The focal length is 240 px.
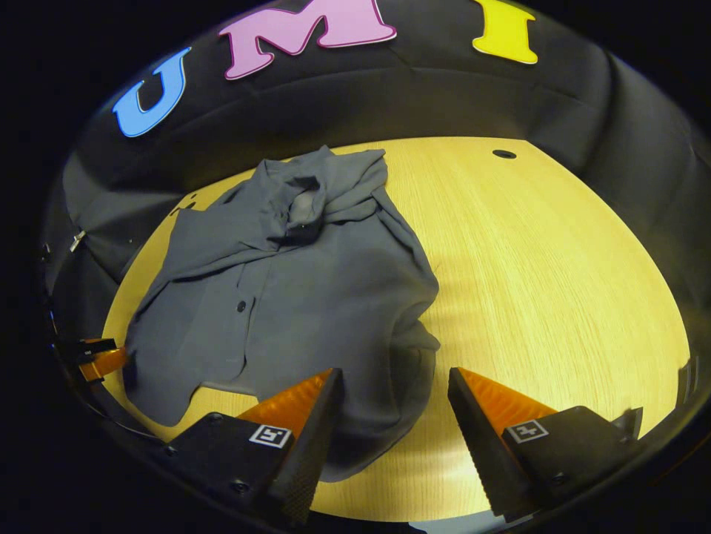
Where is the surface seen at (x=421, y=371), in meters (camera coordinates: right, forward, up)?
(0.047, 0.157, -0.089)

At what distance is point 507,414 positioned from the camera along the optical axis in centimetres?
6.8

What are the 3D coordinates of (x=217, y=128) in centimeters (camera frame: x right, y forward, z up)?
(-36.1, 41.9, 38.7)

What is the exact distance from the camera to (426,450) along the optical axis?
4.59 inches

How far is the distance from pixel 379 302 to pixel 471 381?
10.8cm

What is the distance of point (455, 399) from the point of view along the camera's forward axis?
107 mm

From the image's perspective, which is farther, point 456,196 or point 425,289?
point 456,196

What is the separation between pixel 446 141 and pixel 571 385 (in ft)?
1.896

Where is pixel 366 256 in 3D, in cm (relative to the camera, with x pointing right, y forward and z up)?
(1.1, 25.3, 1.3)

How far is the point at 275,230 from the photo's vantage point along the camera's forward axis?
0.985 feet

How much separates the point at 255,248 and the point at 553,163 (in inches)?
23.85

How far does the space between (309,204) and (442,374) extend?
272 mm

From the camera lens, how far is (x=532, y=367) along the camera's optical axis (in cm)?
13.5

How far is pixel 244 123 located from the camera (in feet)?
1.397

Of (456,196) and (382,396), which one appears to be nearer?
(382,396)

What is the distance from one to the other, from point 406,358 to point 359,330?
0.045m

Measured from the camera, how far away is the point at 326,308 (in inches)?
8.50

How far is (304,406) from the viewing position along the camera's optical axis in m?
0.097

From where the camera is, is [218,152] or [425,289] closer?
[425,289]

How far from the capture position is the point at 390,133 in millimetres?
489

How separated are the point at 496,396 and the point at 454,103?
596 mm

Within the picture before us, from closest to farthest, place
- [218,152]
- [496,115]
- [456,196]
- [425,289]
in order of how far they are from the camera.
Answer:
[425,289], [456,196], [496,115], [218,152]

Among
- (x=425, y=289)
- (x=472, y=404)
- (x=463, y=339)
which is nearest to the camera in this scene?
(x=472, y=404)
